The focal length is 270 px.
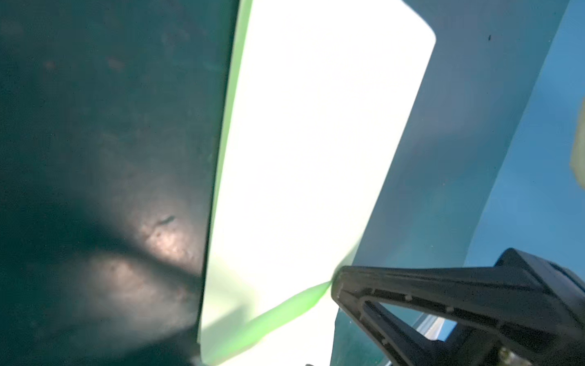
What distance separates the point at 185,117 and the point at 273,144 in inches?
1.17

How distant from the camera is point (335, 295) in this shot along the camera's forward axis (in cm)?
14.2

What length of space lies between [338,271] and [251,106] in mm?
101

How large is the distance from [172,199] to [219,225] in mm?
17

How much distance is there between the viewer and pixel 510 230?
1.596ft

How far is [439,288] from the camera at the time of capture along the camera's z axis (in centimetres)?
12.4

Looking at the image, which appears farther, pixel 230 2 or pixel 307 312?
pixel 307 312

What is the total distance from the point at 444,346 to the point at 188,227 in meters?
0.131

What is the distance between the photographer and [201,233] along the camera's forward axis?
0.239ft

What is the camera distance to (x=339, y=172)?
0.117 m

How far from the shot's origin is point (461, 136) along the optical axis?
24.8 centimetres

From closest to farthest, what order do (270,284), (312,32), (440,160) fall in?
(312,32)
(270,284)
(440,160)

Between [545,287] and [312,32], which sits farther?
[545,287]

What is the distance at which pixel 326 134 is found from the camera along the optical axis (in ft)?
0.337

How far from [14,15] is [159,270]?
2.10 inches

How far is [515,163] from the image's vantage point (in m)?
0.469

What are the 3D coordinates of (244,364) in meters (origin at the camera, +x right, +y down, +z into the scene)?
(-0.020, 0.070, 0.105)

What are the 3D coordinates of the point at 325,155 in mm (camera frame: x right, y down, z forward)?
(11, -9, 106)

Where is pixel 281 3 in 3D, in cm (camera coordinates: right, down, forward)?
(-0.4, -4.1, 7.3)

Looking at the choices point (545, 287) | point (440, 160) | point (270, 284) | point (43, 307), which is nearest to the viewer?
point (43, 307)

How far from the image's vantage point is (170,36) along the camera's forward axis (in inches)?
2.14

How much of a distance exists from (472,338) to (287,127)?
0.113 meters

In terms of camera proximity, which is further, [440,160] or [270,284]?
[440,160]
